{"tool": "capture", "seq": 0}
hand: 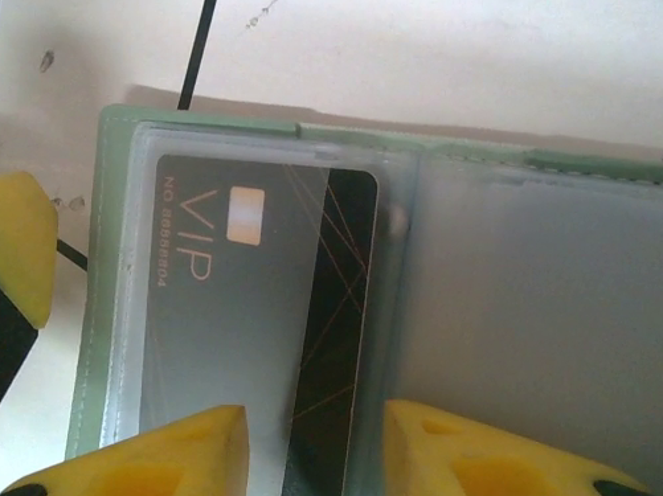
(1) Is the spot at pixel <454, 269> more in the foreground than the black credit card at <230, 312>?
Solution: Yes.
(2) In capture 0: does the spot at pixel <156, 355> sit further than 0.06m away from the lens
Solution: Yes.
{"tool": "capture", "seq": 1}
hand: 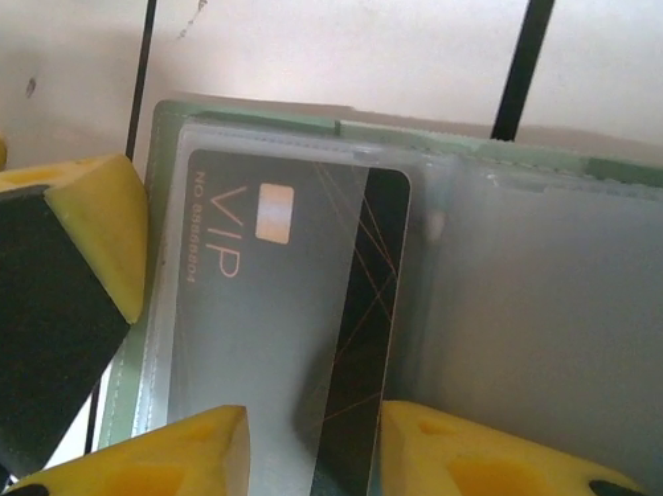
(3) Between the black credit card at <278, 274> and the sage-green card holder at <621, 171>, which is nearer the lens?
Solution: The sage-green card holder is nearer.
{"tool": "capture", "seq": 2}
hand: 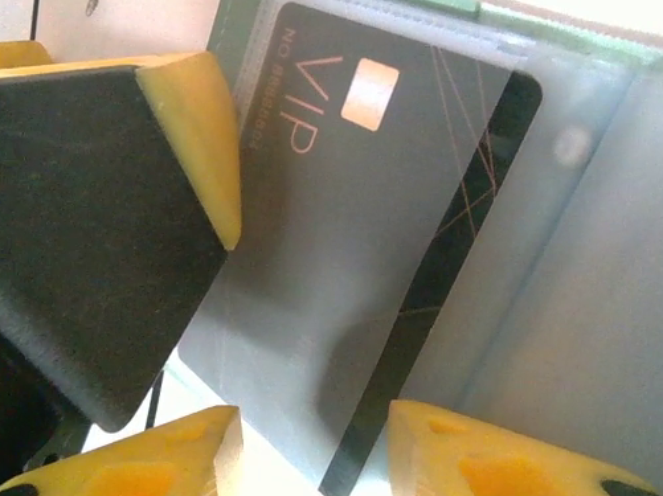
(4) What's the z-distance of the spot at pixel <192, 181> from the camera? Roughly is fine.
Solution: 0.08m, roughly.
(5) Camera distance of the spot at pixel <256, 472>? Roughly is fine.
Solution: Close to 0.13m.
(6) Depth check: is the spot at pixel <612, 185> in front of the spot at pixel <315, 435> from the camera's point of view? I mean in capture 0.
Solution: Yes.
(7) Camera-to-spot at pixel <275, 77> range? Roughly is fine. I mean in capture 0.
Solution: Roughly 0.11m.
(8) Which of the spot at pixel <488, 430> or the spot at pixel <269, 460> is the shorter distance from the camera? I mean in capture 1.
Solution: It looks like the spot at pixel <488, 430> is nearer.
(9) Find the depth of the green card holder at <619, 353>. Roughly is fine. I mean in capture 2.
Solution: It's roughly 0.08m from the lens.
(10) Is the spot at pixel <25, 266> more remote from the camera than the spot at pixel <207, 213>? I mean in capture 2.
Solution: No.
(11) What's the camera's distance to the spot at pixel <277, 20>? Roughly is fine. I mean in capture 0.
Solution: Depth: 0.11m.
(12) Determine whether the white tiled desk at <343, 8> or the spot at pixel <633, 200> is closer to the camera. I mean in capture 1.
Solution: Should be the spot at pixel <633, 200>.
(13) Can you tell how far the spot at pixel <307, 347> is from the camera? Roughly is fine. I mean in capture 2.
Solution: Roughly 0.11m.
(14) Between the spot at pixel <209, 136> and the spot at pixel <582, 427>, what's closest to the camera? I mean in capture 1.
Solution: Should be the spot at pixel <582, 427>.
